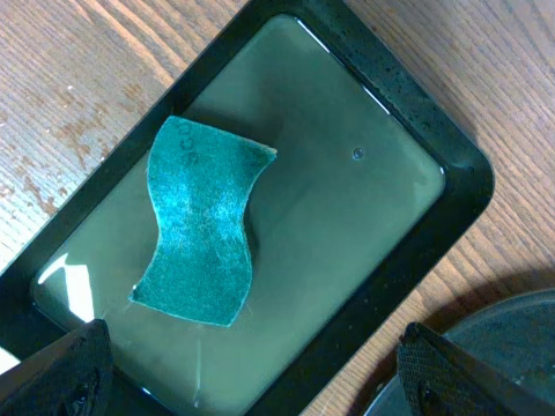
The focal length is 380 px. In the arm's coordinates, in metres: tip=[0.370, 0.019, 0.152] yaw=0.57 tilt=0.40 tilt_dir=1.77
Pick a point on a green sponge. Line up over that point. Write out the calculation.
Green sponge: pixel (198, 220)
Spot straight below the gripper: (219, 245)
Offset right in the image ≈ -0.012 m
Offset up in the image ≈ 0.016 m
Image right, in the arm's axes = (cos(yaw), sin(yaw)) = (cos(0.57), sin(0.57)) = (0.842, 0.540)
Image up, in the arm's axes = (-sin(yaw), cos(yaw)) = (-0.540, 0.842)
Move = offset right * image right + offset up * image up = -0.012 * (0.842, 0.540) + 0.016 * (-0.540, 0.842) = (-0.019, 0.007) m
New position = tip + move = (0.370, 0.019) + (-0.019, 0.007) = (0.351, 0.026) m
Distance to move = sqrt((-0.019)^2 + 0.007^2) = 0.02025 m
Lined up before the move (within 0.02 m)? 0.02025 >= 0.02, so no
